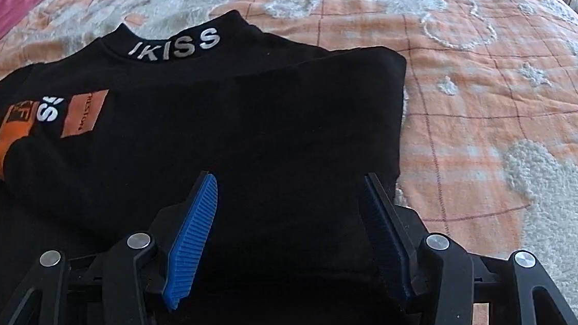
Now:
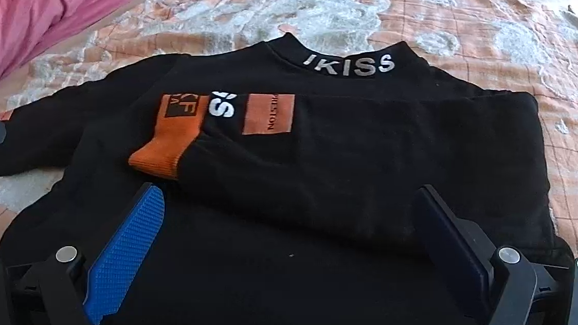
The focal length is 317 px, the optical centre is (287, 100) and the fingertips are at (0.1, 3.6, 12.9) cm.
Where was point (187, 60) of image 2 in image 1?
[40, 68]
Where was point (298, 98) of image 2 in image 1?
[110, 93]
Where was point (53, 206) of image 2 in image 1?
out of view
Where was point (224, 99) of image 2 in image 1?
[51, 104]
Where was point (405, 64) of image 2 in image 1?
[232, 35]
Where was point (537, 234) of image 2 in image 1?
[360, 253]
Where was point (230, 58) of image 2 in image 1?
[71, 59]
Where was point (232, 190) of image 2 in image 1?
[32, 194]
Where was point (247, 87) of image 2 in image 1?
[76, 87]
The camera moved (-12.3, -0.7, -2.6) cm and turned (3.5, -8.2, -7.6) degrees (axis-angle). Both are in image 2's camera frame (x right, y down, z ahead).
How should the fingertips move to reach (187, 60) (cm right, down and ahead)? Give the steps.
In image 1: (40, 68)
Lens distortion: too large to triangulate
Estimated depth ≈ 34.7 cm
Right of the camera ≈ -11.5 cm
Down from the camera ≈ -4.6 cm
Offset = (right, down, depth) - fingertips = (-11.5, -4.6, 34.7) - (0.1, 3.6, 12.9) = (-11.6, -8.2, 21.8) cm
Between the fingers? no
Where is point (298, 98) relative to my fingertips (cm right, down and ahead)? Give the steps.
In image 1: (110, 93)
Lens distortion: too large to triangulate
Estimated depth ≈ 28.3 cm
Right of the camera = (x - centre x) * depth / focal length = (298 - 287) * 28.3 / 317 = 1.0 cm
Down from the camera = (y - centre y) * depth / focal length = (98 - 100) * 28.3 / 317 = -0.2 cm
Offset = (right, down, depth) - fingertips = (1.0, -0.2, 28.3) - (0.1, 3.6, 12.9) = (0.9, -3.8, 15.4) cm
Between the fingers? no
